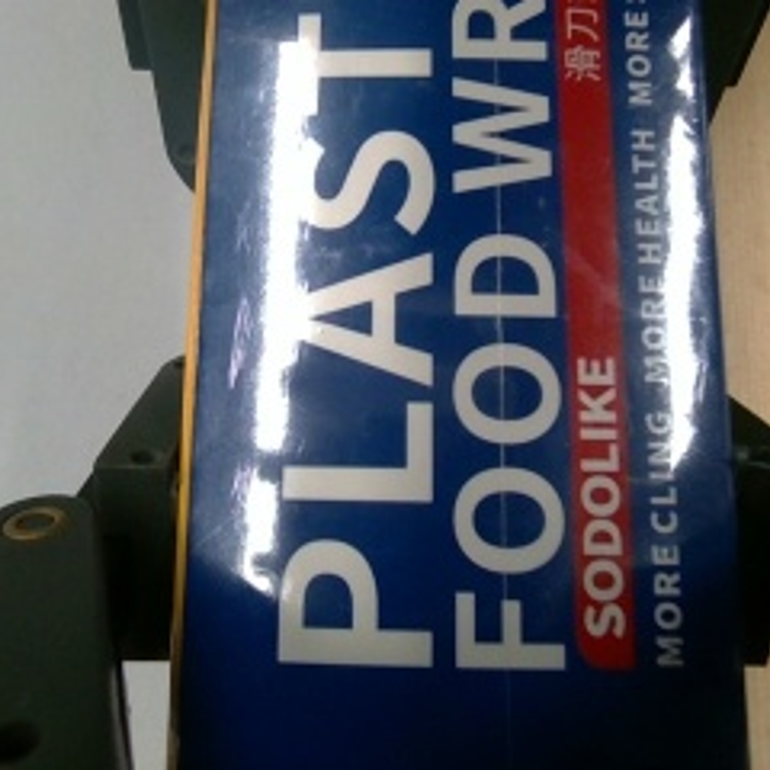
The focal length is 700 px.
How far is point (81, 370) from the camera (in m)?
0.169
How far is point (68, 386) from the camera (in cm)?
16.8
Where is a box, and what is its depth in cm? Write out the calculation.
Position in the image: (457, 588)
Opposite edges: (190, 384), (720, 384)
Size in pixels = 720 - 190 = 530 px
Real size ≈ 5.2 cm
Depth = focal length × real size / size in pixels = 700 × 5.2 / 530 = 6.9 cm
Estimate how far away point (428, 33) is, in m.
0.073
